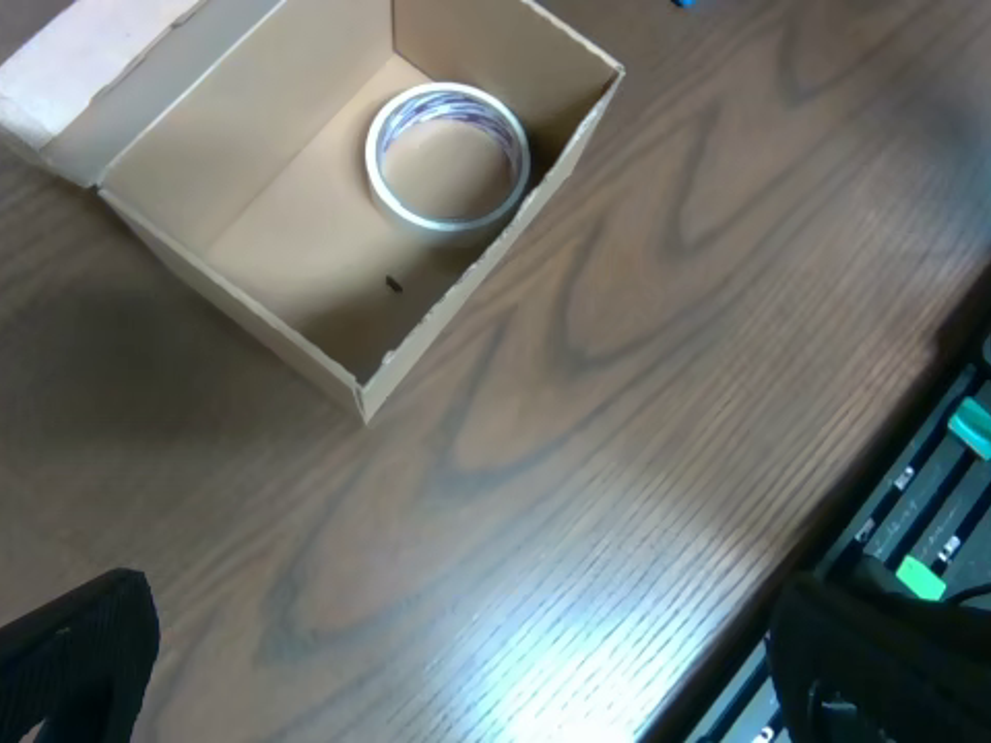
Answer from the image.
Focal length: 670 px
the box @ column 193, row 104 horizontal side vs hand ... Left
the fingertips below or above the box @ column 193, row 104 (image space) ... Below
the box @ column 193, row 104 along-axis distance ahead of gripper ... 239 mm
